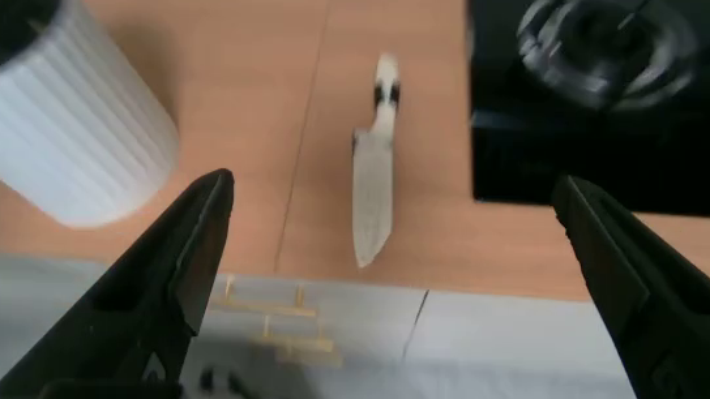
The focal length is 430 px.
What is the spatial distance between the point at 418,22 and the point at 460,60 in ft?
0.276

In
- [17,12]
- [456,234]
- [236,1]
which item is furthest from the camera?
[236,1]

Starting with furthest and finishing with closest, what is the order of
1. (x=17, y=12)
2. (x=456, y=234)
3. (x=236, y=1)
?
(x=236, y=1)
(x=456, y=234)
(x=17, y=12)

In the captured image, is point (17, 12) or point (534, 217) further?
point (534, 217)

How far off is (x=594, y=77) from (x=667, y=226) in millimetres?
187

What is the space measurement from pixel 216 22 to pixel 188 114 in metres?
0.156

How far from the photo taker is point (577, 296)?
0.389m

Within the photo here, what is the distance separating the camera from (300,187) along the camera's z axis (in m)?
0.450

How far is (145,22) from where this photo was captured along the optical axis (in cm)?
58.2

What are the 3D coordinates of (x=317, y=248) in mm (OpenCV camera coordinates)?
(-36, 48, 417)

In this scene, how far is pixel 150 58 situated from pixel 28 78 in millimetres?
281

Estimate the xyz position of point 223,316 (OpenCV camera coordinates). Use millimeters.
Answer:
(-203, 182, 668)

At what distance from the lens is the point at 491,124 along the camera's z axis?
0.473 meters

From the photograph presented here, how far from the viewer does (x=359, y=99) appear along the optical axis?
50.1cm

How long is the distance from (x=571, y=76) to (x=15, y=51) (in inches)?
20.90

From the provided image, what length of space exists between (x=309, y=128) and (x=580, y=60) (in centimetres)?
32.8

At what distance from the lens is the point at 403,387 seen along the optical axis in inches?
41.26

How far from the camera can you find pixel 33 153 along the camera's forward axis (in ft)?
1.058

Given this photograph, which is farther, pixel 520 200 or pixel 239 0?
pixel 239 0

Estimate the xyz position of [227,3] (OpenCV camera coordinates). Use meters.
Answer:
(-0.177, -0.274, 0.591)

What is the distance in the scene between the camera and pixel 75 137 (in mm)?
338

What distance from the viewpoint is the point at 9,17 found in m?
0.311

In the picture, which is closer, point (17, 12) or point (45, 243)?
point (17, 12)
